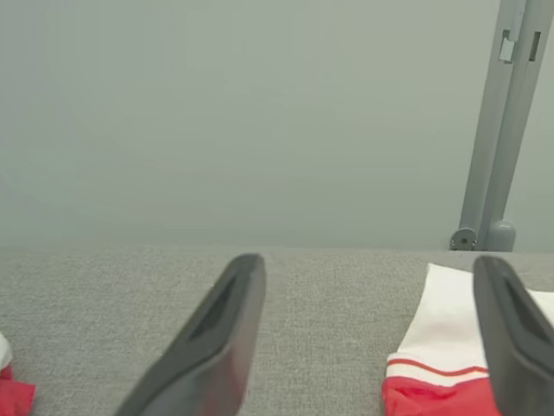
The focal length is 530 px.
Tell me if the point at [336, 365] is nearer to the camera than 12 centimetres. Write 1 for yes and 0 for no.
0

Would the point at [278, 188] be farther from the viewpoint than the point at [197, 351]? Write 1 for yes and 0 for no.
1

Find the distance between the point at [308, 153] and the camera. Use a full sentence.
Looking through the camera, the point at [308, 153] is about 68.1 centimetres away.

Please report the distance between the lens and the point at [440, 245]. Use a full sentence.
The range from the camera to the point at [440, 245] is 72.6 centimetres.

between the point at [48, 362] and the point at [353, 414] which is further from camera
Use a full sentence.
In terms of distance to the camera, between the point at [48, 362] and the point at [353, 414] the larger belongs to the point at [48, 362].

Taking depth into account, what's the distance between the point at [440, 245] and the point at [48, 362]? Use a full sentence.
A straight line from the point at [440, 245] to the point at [48, 362] would be 55.7 centimetres long.

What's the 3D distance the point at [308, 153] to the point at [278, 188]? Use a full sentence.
The segment joining the point at [308, 153] and the point at [278, 188] has a length of 6.2 centimetres.

